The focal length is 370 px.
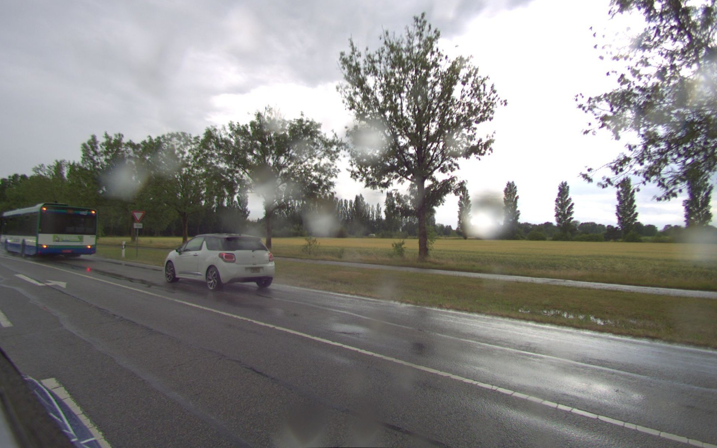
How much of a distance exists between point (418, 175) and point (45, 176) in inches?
2940

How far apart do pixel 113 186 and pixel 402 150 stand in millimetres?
40495

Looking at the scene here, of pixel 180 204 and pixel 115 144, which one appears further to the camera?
pixel 115 144

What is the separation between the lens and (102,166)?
4572 cm

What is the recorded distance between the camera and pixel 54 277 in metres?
12.0

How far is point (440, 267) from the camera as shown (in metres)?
17.6

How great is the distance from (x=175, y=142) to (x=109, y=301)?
3554cm

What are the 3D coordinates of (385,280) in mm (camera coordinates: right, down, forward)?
(1124, 1941, 12765)

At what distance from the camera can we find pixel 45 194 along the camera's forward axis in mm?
62979

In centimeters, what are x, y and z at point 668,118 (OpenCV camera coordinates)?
(938, -301, 1109)

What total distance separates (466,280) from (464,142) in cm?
827

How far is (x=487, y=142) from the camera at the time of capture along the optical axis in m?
18.1

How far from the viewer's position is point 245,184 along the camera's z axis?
29.7 m

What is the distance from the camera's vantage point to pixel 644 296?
9.32 metres

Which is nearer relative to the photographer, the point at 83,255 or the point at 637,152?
the point at 637,152

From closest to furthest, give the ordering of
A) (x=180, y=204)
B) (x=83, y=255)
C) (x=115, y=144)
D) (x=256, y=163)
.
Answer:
(x=83, y=255), (x=256, y=163), (x=180, y=204), (x=115, y=144)

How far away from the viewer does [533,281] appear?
12.2m

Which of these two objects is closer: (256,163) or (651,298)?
(651,298)

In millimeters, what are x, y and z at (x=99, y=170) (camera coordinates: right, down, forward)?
(-30935, -6197, 45452)

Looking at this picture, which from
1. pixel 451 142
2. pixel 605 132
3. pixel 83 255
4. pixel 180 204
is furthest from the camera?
pixel 180 204

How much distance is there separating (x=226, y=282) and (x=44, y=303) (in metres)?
3.51

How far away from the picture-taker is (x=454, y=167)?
19924mm

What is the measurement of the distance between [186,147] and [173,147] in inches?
123
